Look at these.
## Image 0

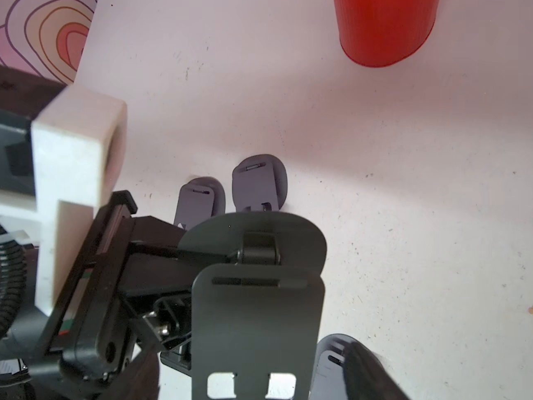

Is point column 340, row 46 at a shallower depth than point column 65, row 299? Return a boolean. false
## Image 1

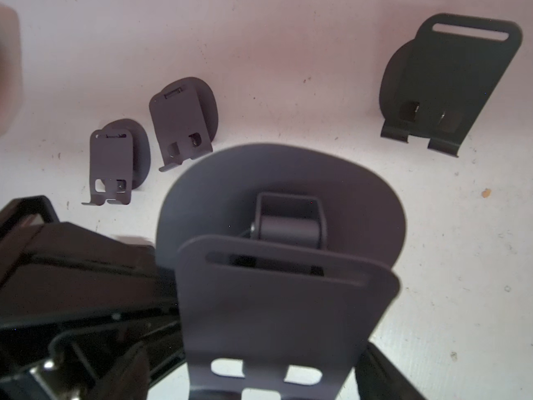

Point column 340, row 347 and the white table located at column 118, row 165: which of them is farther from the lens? white table located at column 118, row 165
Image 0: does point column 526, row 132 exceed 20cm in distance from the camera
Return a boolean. true
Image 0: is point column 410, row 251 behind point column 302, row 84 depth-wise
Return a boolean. false
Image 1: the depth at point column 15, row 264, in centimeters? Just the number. 8.9
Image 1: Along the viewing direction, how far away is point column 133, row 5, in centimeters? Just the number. 33.5
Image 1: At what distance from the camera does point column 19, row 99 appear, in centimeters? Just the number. 7.7
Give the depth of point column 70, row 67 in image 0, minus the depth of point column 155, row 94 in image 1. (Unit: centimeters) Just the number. 30.6
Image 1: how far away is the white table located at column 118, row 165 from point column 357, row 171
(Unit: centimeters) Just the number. 31.5
